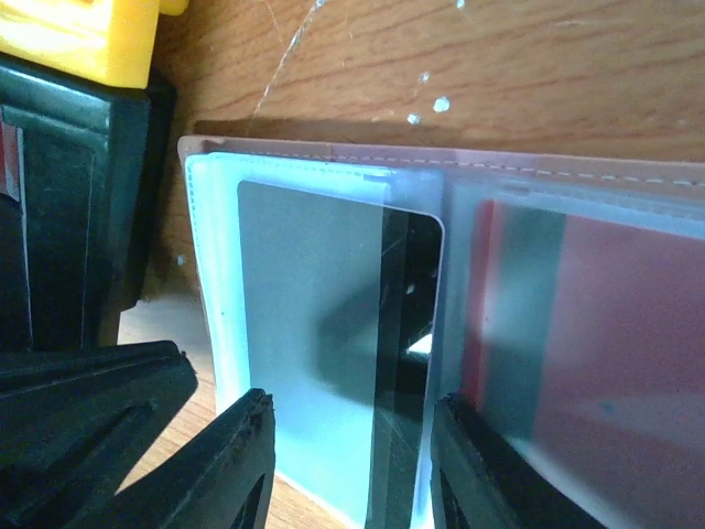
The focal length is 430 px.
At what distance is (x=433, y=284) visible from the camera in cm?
8.7

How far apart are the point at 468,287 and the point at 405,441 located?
43mm

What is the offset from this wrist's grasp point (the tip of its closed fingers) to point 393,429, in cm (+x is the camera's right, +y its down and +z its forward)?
(0.8, 0.7, 0.7)

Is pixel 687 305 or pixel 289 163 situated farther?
pixel 289 163

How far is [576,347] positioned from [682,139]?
0.119 feet

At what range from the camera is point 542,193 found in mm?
72

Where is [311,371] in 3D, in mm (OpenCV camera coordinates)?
(-11, 29, 113)

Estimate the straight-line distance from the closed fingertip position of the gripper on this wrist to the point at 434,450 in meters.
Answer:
0.018

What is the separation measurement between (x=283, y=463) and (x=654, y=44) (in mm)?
135

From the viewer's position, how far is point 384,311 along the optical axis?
0.095 m

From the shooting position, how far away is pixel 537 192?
0.073 metres

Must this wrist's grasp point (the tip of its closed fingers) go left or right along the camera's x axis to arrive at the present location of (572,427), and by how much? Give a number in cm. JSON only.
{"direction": "right", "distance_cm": 3.9}

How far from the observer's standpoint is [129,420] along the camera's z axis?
126 millimetres

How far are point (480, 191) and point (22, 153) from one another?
0.106 metres

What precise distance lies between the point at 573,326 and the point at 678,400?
1.8cm

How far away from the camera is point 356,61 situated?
9.1 cm

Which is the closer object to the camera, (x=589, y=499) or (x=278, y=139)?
(x=589, y=499)

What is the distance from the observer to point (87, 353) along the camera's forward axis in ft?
0.435

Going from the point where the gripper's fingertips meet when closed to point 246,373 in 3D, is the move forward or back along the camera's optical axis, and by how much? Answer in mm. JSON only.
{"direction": "forward", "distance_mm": 34}

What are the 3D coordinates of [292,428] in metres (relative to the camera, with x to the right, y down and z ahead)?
(-0.017, 0.048, 0.124)

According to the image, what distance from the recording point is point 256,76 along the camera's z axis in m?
0.110

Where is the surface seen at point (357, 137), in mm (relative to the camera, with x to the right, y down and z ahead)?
(1, -28, 96)

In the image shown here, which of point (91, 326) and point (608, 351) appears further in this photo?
point (91, 326)

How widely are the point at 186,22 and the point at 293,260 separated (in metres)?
0.077

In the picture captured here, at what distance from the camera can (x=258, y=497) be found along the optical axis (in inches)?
3.18

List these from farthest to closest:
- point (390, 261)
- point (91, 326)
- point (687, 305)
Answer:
point (91, 326) → point (390, 261) → point (687, 305)

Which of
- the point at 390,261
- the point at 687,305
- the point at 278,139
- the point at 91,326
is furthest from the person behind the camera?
the point at 91,326
